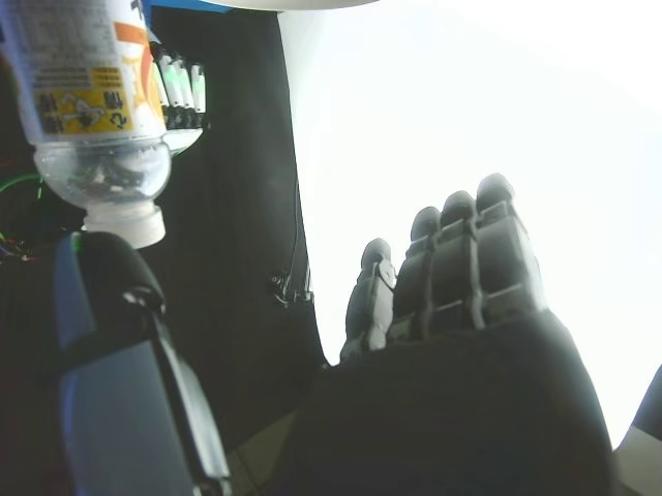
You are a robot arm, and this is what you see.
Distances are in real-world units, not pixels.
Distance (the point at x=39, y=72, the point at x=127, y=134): 3.6 cm
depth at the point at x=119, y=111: 14.0 cm
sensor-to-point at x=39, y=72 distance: 12.3 cm
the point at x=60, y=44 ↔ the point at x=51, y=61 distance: 0.8 cm
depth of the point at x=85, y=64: 12.7 cm
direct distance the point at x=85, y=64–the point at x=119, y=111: 2.0 cm
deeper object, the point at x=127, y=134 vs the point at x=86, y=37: the point at x=127, y=134
